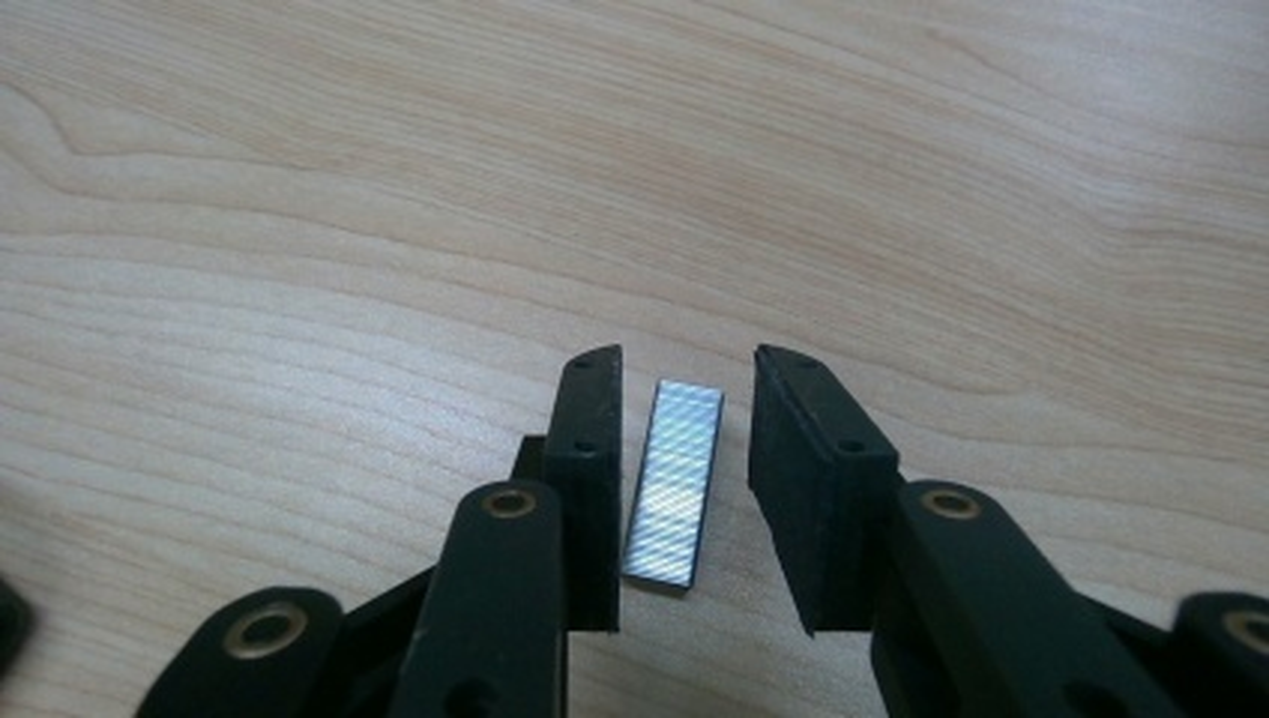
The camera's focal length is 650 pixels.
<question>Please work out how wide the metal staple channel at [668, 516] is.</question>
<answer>1 centimetre</answer>
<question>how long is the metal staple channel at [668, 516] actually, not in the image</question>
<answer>3 centimetres</answer>
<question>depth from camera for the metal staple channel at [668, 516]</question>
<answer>11 centimetres</answer>
